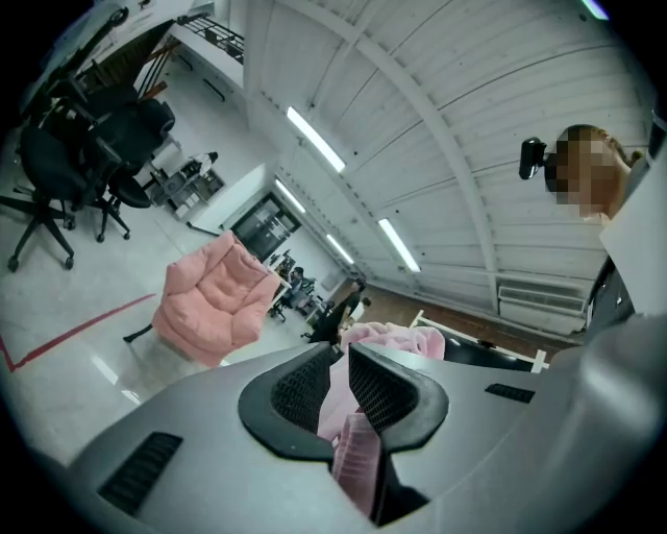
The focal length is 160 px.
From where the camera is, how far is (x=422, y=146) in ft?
4.63

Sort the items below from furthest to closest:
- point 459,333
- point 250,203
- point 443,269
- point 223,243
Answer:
point 250,203 > point 443,269 > point 459,333 > point 223,243

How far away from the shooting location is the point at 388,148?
1.73 metres

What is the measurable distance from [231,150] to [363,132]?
3.27 metres

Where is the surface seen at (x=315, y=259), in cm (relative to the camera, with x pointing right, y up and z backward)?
(-73.0, 22.9, -500.4)

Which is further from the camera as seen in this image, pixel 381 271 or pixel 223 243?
pixel 381 271

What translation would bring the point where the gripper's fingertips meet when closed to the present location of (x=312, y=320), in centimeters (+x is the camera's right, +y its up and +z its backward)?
(-83.9, -169.2, -475.9)

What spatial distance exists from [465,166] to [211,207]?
182.58 inches

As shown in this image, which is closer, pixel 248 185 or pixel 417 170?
pixel 417 170

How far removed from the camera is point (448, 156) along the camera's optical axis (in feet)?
3.73

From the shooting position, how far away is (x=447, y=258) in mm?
2494

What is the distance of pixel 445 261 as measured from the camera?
258.3cm

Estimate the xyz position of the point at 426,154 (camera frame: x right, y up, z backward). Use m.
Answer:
(1.021, 1.287, -1.458)

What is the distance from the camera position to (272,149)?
10.999 ft

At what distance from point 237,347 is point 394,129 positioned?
249.9cm

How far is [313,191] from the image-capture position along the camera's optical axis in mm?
3982

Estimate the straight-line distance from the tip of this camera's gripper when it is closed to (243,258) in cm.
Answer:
132.7

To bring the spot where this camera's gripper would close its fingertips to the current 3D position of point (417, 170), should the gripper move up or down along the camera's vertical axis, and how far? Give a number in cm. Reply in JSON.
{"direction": "up", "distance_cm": 127.5}

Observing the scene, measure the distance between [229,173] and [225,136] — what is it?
1027mm

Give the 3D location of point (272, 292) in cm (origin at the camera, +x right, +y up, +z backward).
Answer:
(-53.1, -21.3, -121.6)

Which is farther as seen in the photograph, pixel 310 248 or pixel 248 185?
pixel 310 248

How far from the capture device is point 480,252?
186.1 centimetres

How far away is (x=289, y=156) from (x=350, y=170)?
192.8cm

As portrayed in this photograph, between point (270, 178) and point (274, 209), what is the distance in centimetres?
99.7

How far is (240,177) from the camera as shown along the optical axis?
10.327 ft

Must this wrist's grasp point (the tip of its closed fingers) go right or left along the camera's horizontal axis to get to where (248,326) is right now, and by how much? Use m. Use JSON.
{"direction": "left", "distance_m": 0.508}

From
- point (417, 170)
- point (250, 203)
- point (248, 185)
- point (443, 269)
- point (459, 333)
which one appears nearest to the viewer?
point (417, 170)
